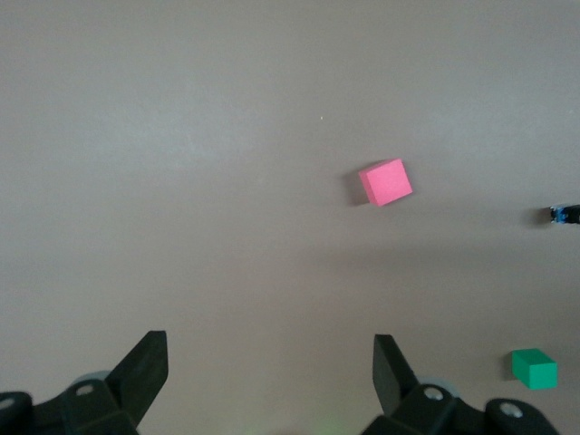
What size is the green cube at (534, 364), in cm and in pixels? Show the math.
Real span ≈ 7.2 cm
Opposite edges: (534, 349), (534, 389)
Span in pixels = 389 - 349 = 40 px
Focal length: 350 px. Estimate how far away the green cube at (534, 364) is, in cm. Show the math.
Depth = focal length · real span / span in pixels = 350 · 7.2 / 40 = 63.0 cm
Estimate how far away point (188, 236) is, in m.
0.633
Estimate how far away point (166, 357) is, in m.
0.160
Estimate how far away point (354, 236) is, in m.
0.637
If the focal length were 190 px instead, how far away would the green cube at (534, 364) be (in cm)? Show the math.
Depth = focal length · real span / span in pixels = 190 · 7.2 / 40 = 34.2 cm
